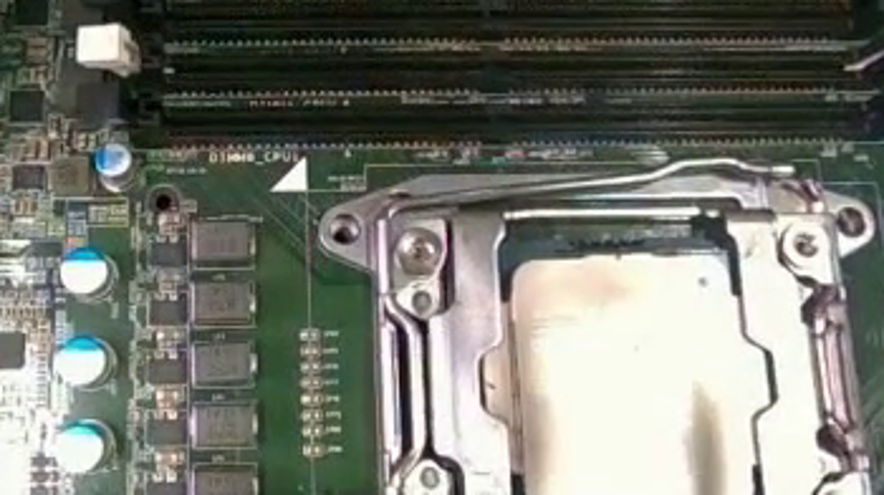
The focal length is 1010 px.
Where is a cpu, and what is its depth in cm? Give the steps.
Pixel: (632, 382)
Opposite edges: (483, 383), (771, 383)
Apparent size = 771 - 483 = 288 px
True size ~ 5.0 cm
Distance = focal length * true size / apparent size = 1010 * 5.0 / 288 = 17.5 cm
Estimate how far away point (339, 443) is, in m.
0.173
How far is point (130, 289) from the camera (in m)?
0.178
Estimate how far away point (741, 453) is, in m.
0.168
